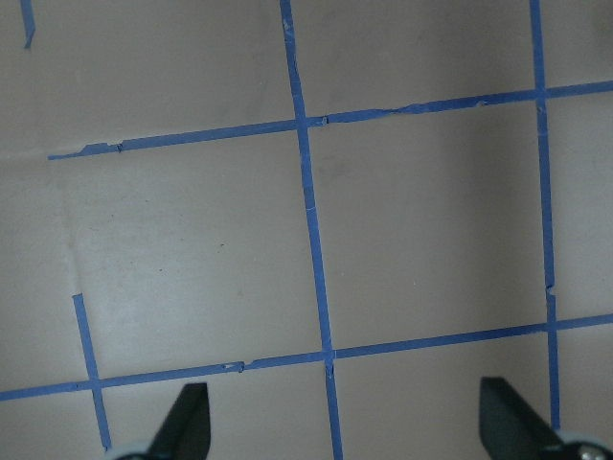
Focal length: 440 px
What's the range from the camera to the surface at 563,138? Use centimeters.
Roughly 44.3 cm

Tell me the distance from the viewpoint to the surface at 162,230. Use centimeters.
Roughly 44.5 cm

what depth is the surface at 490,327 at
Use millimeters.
Roughly 468 mm

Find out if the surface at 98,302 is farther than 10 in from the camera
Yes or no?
Yes

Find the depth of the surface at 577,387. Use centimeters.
Roughly 48.0 cm

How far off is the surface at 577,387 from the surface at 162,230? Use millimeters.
Roughly 472 mm

